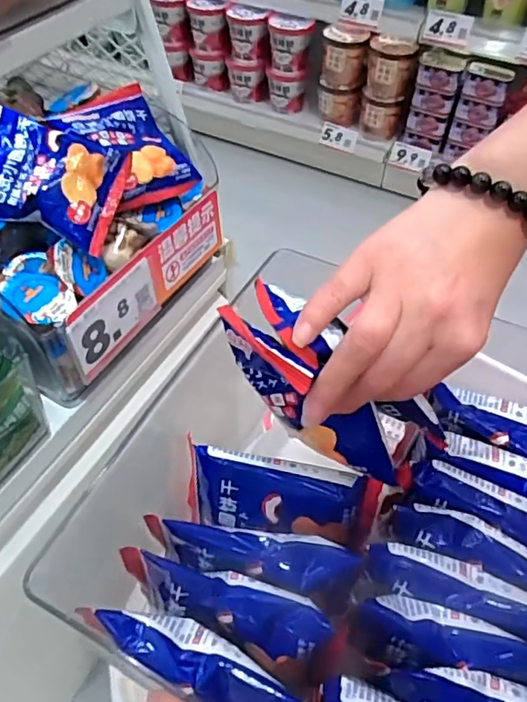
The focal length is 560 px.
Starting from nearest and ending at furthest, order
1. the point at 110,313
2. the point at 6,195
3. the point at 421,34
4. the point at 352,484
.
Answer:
the point at 352,484 → the point at 6,195 → the point at 110,313 → the point at 421,34

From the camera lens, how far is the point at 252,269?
133.5 centimetres

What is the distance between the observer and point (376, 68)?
119.0 centimetres

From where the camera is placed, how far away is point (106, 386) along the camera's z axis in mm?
485

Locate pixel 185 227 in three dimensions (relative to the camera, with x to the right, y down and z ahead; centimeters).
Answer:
(-6.7, -10.6, 47.1)

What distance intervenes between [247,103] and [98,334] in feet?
3.799

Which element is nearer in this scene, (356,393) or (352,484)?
(356,393)

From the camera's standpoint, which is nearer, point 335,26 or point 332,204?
point 335,26

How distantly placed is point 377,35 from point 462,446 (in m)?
1.140

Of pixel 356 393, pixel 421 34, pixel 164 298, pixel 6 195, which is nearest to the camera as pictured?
pixel 356 393

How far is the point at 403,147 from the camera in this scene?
1284 mm

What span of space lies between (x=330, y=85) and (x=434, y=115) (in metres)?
0.250

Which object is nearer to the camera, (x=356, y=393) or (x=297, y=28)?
(x=356, y=393)

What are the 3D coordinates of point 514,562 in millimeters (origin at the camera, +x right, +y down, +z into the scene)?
(128, 108, 288)

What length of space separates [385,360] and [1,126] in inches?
13.56

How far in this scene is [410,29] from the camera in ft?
3.833

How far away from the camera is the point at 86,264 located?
42.3 centimetres

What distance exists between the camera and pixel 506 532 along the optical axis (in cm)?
30.1

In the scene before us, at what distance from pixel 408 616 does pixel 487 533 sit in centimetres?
6.0

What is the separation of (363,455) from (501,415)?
10.3 cm

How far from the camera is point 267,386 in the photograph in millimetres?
302

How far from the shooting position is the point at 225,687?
0.255 metres

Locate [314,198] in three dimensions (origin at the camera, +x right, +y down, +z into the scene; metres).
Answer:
(0.130, -0.388, 1.393)
